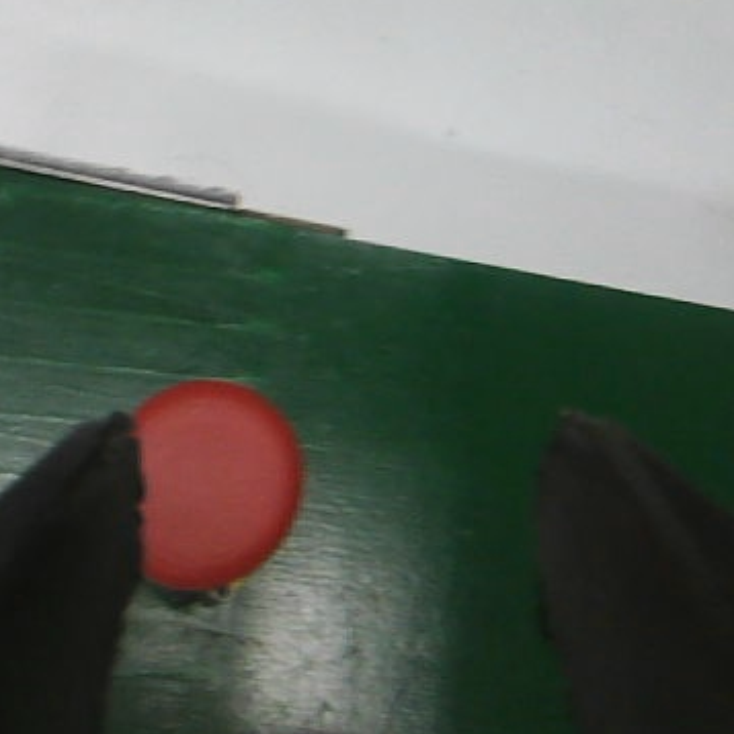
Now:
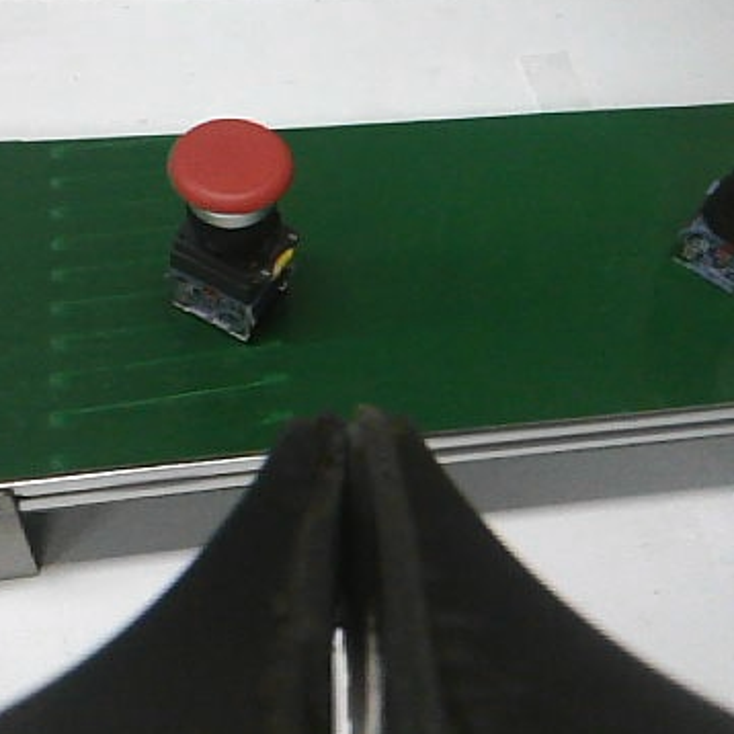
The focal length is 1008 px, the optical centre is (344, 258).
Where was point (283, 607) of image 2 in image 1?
on the gripper
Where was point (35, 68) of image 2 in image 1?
[336, 5]
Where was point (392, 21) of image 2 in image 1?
out of view
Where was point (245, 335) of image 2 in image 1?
hidden
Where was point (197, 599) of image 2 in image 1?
on the gripper
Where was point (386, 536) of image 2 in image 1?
on the gripper
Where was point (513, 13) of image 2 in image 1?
out of view
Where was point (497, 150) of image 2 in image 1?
out of view
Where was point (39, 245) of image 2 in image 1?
[356, 418]
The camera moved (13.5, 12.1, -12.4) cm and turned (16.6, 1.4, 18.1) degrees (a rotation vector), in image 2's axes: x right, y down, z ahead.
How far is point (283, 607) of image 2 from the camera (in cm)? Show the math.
Same point in image 1: it moves with the camera, so can't triangulate
Depth by eye: about 7.4 cm
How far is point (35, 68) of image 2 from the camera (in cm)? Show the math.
Same point in image 1: (336, 5)
Lens distortion: small
With the camera's turn undone = (336, 5) rotated by (-16.6, -1.4, -18.1) degrees = (281, 316)
Shift in y = 316 - 68 = 248 px
Pixels from centre = 316 - 258 = 58 px
Depth = (focal length * move down - pixels from centre * move ahead) / shift = (1008 * 12.1 - 58 * (-12.4)) / 248 = (12196.8 - (-719.2)) / 248 = 12916 / 248 = 52.1 cm
